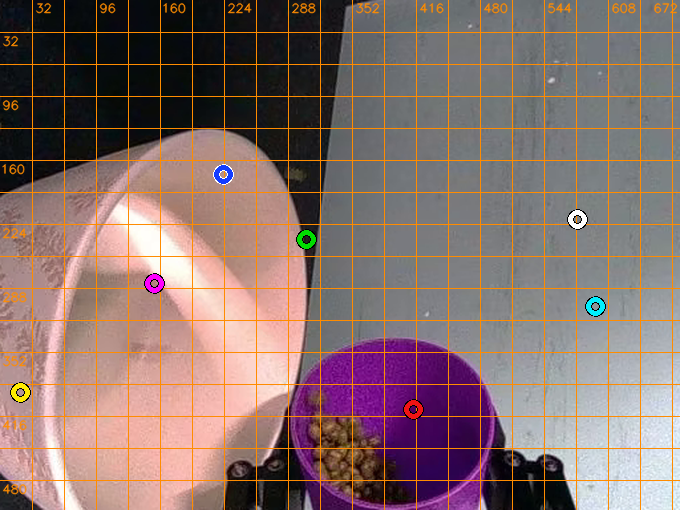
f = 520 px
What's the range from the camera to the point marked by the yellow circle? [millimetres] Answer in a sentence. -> It's roughly 122 mm from the lens.
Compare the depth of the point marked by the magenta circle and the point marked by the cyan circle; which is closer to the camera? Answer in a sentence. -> The point marked by the magenta circle sits closer.
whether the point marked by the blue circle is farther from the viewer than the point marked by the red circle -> yes
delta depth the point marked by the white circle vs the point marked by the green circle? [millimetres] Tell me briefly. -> by 231 mm
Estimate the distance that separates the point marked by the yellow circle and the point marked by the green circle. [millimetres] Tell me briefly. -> ~302 mm
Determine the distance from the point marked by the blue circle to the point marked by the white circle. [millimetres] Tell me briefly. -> Best guess: 570 mm.
